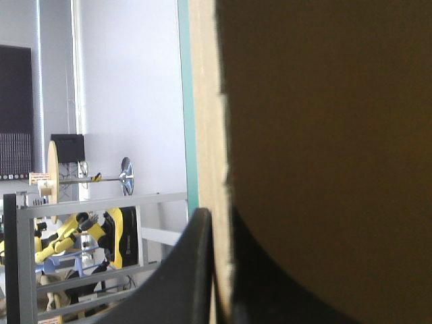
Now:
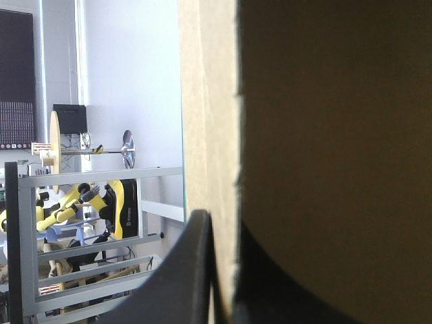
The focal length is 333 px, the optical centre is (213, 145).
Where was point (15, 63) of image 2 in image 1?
[13, 95]
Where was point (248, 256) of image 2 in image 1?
on the gripper
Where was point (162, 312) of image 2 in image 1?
on the gripper
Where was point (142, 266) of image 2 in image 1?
hidden
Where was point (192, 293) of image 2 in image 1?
on the gripper
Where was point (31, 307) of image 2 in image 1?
out of view
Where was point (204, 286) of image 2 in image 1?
on the gripper
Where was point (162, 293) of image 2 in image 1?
on the gripper
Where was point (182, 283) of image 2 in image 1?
on the gripper
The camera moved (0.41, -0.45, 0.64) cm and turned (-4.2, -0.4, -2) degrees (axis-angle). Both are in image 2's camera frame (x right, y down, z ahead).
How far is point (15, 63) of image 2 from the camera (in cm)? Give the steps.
In image 1: (13, 95)
Lens distortion: small
Corrected for the turn = (13, 95) rotated by (4.2, 0.4, 2) degrees = (16, 63)
Shift in x = 16 - 15 = 1 px, too small to triangulate
Depth ≈ 359.0 cm
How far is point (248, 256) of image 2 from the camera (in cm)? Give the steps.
In image 1: it moves with the camera, so can't triangulate
Depth ≈ 8.4 cm
